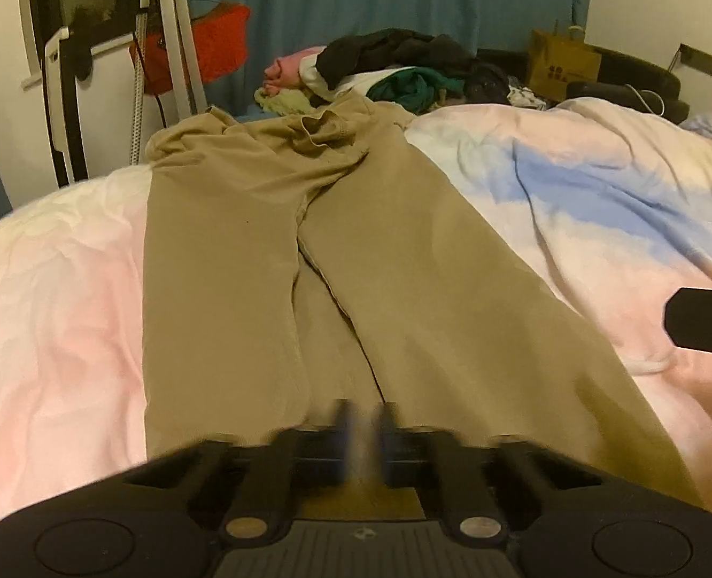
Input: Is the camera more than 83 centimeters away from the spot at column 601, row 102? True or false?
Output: false
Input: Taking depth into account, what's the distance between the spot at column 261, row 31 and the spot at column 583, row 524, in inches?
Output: ~59.4 inches
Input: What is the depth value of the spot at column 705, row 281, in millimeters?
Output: ~231 millimeters
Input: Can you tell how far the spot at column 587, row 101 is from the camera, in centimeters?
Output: ~54.3 centimeters
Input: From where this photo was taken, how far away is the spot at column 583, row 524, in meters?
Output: ~0.051 meters
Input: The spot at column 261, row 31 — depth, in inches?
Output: ~45.6 inches
